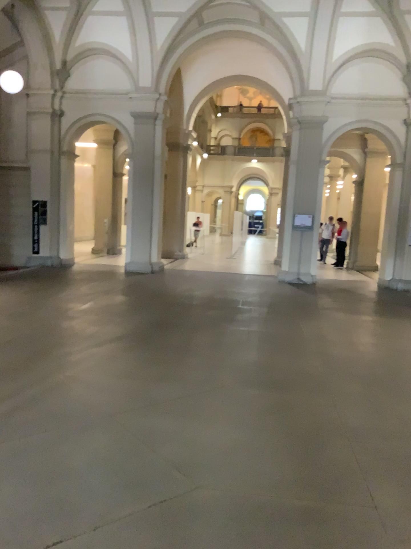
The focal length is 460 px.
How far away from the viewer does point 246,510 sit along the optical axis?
2531mm

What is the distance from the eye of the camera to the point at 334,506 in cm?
261

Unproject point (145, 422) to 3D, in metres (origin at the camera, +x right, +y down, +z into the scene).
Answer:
(-0.45, 1.17, 3.51)

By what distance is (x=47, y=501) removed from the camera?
2512 mm

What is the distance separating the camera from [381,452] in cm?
324

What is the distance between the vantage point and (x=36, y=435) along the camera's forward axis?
3.22m

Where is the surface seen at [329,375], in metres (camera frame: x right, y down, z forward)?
(1.30, 1.11, 4.79)

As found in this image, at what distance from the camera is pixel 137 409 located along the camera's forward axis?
3.73 meters

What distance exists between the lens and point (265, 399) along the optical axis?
4098 mm

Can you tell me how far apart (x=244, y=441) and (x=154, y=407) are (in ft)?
2.83

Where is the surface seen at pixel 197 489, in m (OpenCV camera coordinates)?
(-0.05, 1.29, 2.70)

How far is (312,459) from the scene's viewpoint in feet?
10.2

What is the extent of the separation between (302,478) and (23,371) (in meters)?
2.83

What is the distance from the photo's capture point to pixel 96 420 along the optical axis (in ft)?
11.5
